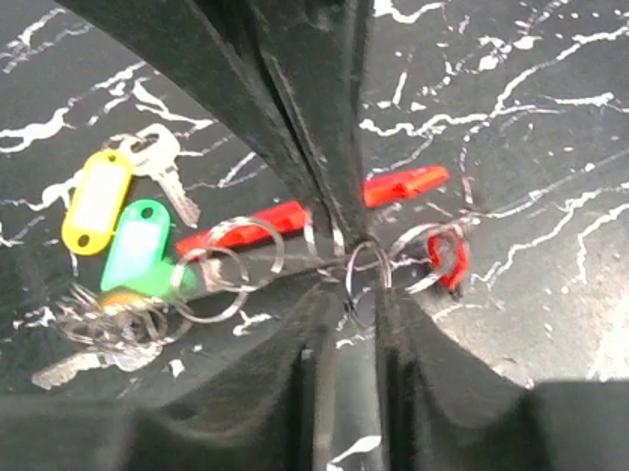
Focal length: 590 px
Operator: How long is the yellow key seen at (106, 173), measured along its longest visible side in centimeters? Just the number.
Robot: 4.9
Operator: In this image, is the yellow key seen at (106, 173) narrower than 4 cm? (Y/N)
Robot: Y
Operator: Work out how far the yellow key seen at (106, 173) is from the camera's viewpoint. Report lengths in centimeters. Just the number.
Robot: 26.1
